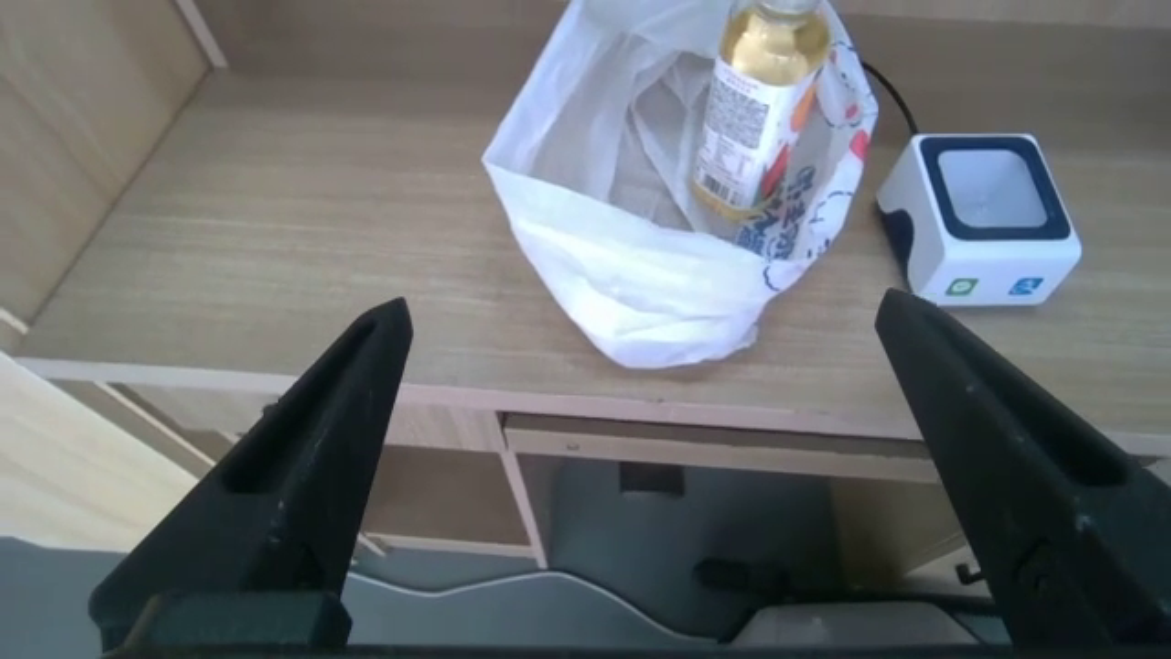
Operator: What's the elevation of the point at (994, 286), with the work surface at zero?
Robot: 0.027m.
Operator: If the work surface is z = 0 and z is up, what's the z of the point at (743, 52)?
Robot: 0.134m.
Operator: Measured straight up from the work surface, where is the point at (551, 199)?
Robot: 0.091m.
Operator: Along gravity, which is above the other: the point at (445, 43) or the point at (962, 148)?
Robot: The point at (962, 148).
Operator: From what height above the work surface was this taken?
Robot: 0.350m.
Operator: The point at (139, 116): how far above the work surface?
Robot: 0.024m.
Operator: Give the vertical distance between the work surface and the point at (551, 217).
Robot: 0.082m.
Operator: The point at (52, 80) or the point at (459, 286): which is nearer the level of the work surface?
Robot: The point at (459, 286).
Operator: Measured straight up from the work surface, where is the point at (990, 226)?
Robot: 0.058m.
